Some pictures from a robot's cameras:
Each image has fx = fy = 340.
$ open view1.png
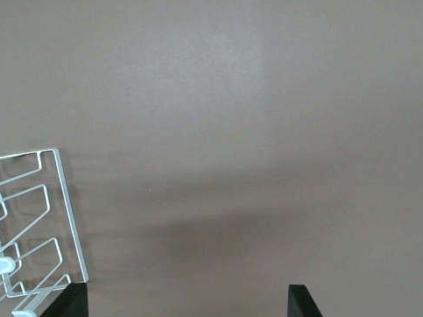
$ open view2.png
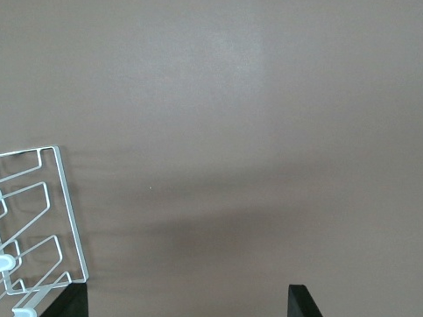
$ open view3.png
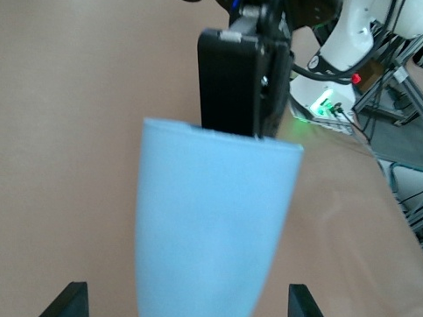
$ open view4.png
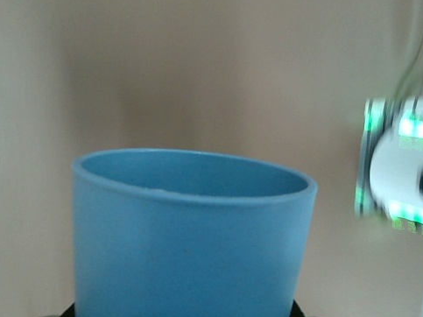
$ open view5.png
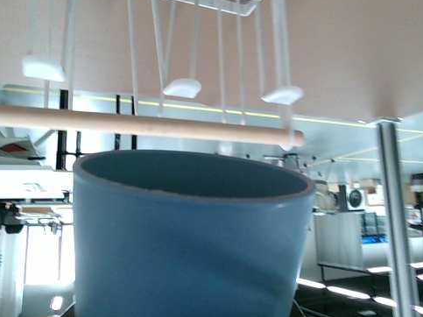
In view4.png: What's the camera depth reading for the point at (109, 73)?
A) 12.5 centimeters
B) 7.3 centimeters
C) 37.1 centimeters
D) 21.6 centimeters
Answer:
C)
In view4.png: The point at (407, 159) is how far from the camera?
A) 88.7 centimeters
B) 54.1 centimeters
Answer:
B)
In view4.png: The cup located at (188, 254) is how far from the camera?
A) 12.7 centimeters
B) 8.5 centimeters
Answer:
B)
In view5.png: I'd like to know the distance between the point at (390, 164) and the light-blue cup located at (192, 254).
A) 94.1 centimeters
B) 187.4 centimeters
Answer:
A)
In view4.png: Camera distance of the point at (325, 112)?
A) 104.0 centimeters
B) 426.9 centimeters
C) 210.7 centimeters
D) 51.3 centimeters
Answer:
D)
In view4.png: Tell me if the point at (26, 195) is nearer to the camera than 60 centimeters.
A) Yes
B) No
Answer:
A)
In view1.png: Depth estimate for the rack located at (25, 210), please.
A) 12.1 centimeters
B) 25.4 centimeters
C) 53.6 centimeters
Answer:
C)
